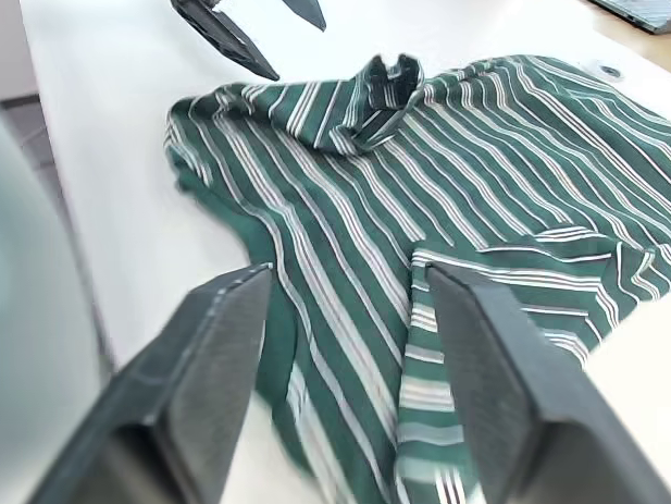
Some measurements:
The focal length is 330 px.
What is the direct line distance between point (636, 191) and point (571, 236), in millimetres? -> About 108 millimeters
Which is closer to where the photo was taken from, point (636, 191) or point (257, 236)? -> Point (257, 236)
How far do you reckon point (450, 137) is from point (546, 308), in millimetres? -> About 165 millimeters
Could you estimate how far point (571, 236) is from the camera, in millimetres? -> About 221 millimeters
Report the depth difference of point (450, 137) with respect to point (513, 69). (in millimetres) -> About -55 millimeters
